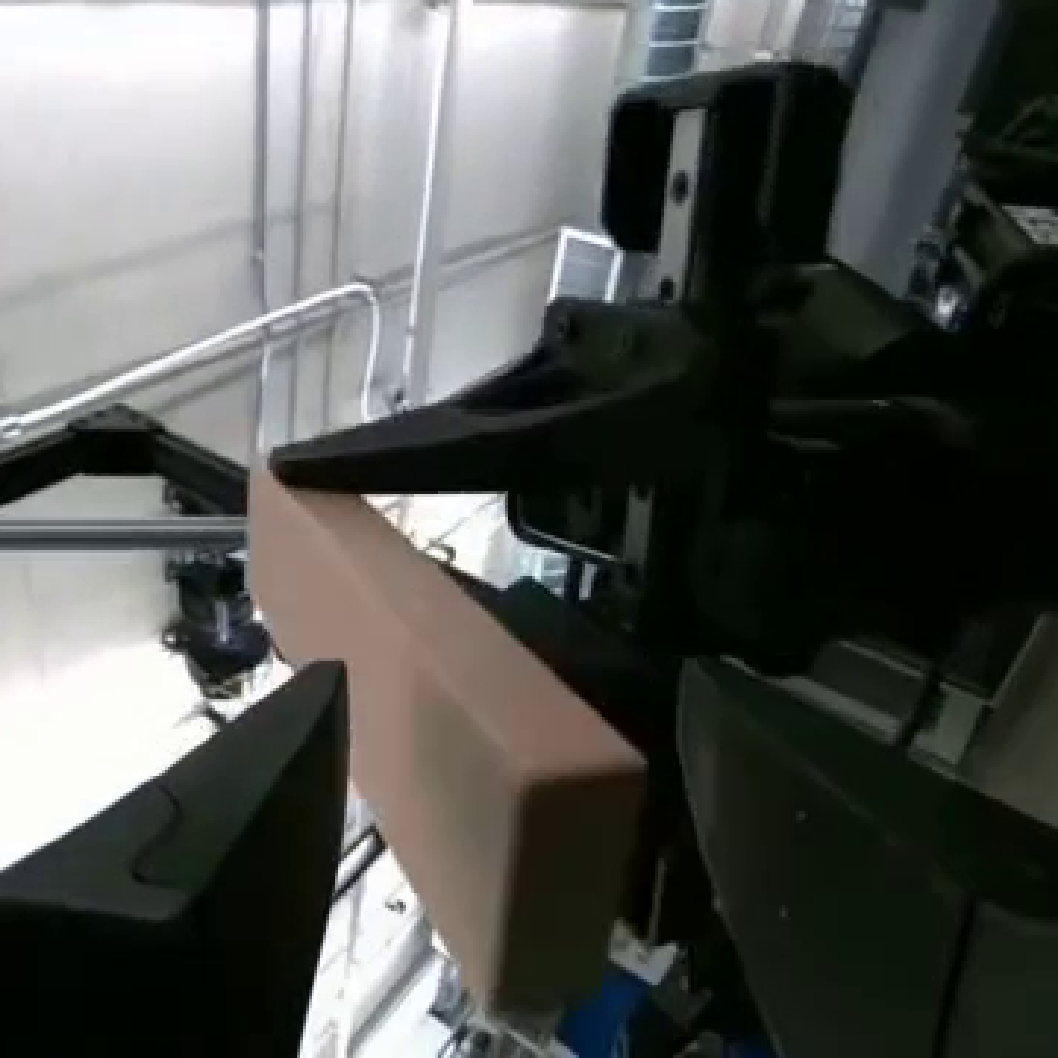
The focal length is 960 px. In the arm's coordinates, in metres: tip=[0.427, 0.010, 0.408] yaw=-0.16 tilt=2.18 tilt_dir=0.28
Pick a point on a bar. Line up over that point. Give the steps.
Bar: pixel (445, 739)
Going straight down, the gripper lands at: (524, 704)
Offset right in the picture ≈ -0.002 m
Offset up in the picture ≈ 0.011 m (measured in the arm's xy plane; from this camera angle, the point appears below the landing spot)
Picture right, in the arm's axes = (cos(yaw), sin(yaw)) = (cos(-0.16), sin(-0.16)) = (0.987, -0.159)
Picture up, in the arm's axes = (-sin(yaw), cos(yaw)) = (0.159, 0.987)
Move = offset right · picture right + offset up · picture up = -0.002 · (0.987, -0.159) + 0.011 · (0.159, 0.987) = (0.000, 0.011) m
Target = tip + move = (0.427, 0.010) + (0.000, 0.011) = (0.427, 0.021) m
Distance to move = √(0.000² + 0.011²) = 0.011 m
Lined up before the move (within 0.02 m)? 0.011 < 0.02, so yes
